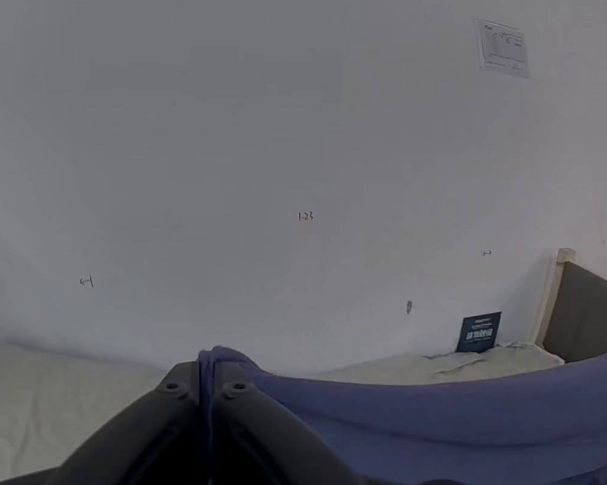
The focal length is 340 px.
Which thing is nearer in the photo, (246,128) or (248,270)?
(246,128)

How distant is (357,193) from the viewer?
0.911 metres

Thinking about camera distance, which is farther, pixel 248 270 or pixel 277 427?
pixel 248 270

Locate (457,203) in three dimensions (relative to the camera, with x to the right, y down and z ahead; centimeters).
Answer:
(46.1, -10.5, 96.7)

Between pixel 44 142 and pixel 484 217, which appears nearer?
pixel 44 142

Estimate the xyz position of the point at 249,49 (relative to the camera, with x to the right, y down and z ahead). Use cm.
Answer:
(-11.4, -48.6, 76.6)

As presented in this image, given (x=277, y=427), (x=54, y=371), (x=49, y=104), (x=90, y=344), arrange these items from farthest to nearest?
(x=90, y=344) > (x=54, y=371) > (x=49, y=104) > (x=277, y=427)

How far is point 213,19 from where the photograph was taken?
72.8 centimetres

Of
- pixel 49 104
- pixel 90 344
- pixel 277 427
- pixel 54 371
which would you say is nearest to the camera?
pixel 277 427

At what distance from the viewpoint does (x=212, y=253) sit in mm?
893

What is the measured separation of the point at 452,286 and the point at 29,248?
1.324 metres

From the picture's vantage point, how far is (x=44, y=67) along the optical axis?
66.9cm

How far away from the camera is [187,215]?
85.6cm

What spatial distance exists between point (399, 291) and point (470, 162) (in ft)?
1.411

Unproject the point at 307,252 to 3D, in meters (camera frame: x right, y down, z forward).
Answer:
(0.011, 0.028, 0.932)

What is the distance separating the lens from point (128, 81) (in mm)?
733

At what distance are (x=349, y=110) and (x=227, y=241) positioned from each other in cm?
47.1

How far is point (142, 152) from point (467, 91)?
0.935m

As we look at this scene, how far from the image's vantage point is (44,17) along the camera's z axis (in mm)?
622

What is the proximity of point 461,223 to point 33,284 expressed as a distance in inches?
52.70

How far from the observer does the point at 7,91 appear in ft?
2.171

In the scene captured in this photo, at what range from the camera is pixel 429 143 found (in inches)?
35.67

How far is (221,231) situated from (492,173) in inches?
32.60
